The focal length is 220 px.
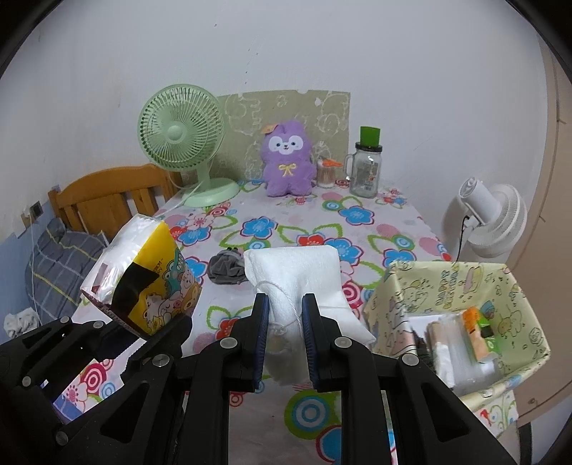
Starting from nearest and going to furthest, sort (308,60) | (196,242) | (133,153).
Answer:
(196,242), (308,60), (133,153)

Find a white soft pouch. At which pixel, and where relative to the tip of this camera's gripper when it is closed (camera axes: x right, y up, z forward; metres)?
(293, 272), offset (0.005, 0.020, 0.005)

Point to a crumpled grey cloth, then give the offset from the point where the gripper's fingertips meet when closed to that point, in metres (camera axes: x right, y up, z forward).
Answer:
(225, 268), offset (-0.086, 0.002, 0.180)

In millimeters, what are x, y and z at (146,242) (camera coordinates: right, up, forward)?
(-59, 1, 81)

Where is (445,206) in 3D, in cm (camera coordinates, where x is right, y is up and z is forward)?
(63.7, 15.2, 68.9)

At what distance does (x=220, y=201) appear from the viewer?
1.853 feet

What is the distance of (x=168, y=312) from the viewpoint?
0.336 feet

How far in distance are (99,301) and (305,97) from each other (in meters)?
0.666

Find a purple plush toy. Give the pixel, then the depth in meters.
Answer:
(288, 159), 0.536 meters

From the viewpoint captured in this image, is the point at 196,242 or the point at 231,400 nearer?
the point at 231,400

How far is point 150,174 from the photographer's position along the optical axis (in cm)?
64.3

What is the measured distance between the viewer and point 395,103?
1.672 ft

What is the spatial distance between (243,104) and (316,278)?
2.043 feet

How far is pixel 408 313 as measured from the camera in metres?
0.236

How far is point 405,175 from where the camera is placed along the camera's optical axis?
0.643 metres

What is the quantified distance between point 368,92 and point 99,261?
2.335 feet

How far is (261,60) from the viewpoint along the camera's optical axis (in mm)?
467

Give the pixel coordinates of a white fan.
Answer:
[490, 215]

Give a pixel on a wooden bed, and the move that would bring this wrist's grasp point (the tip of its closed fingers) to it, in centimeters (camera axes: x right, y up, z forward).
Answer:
(104, 193), offset (-77.2, 25.6, 56.0)

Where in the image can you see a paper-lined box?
[400, 297]

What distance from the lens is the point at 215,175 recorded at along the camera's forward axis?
695 millimetres

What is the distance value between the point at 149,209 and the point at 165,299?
0.810 m
